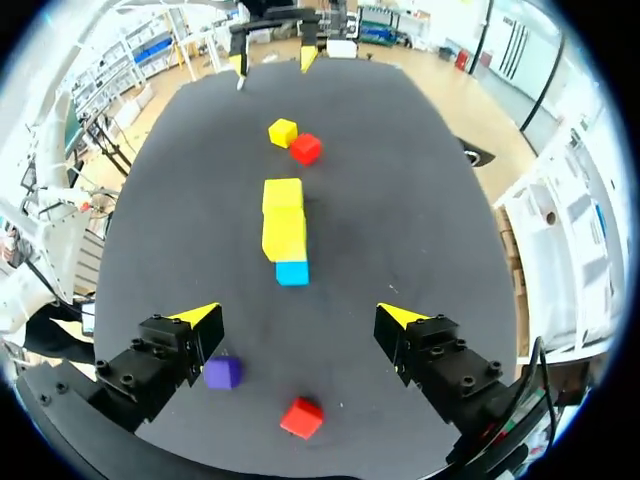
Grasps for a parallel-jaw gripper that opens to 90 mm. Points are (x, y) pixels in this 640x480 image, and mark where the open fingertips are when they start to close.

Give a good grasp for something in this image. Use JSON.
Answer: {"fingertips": [[258, 228], [318, 226]]}

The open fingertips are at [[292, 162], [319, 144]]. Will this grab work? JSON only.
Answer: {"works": true}

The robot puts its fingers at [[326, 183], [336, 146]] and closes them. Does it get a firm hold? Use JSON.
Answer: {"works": false, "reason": "misses"}

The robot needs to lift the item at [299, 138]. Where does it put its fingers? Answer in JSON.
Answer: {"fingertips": [[290, 167], [322, 141]]}

